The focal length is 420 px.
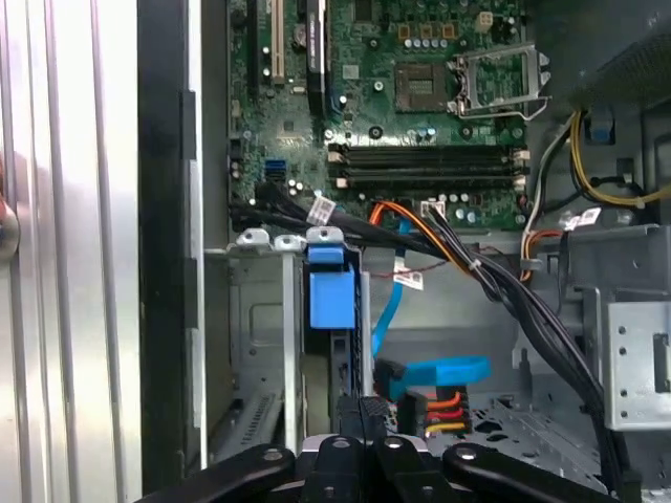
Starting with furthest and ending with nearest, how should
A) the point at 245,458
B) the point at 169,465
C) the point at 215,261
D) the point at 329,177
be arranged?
the point at 329,177 → the point at 215,261 → the point at 169,465 → the point at 245,458

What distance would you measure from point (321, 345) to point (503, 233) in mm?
217

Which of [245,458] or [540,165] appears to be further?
[540,165]

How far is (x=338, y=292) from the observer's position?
195mm

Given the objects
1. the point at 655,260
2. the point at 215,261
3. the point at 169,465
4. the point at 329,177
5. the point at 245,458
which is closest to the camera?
the point at 245,458

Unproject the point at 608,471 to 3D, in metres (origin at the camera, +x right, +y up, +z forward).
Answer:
(0.141, -0.110, 0.211)

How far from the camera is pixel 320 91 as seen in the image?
271 mm

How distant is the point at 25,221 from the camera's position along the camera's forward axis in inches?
13.71

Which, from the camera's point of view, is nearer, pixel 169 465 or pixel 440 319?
pixel 169 465

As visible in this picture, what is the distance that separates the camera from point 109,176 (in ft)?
1.15

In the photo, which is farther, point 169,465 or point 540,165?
point 540,165

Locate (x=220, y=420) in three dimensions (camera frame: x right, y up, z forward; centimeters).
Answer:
(-7.7, -11.3, 28.4)

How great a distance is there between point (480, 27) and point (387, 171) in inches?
5.57

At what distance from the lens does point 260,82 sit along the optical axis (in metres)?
0.33

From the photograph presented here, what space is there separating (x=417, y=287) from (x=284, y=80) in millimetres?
196

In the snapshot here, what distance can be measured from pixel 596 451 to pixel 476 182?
19.7 centimetres

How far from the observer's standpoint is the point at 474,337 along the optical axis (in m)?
0.35

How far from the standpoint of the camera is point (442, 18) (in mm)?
339

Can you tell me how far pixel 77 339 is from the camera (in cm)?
34.9

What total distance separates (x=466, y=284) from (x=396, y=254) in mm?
93

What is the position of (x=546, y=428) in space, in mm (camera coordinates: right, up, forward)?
(154, -124, 297)

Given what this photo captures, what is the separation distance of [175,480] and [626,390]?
209 mm

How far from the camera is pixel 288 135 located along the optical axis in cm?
33.5
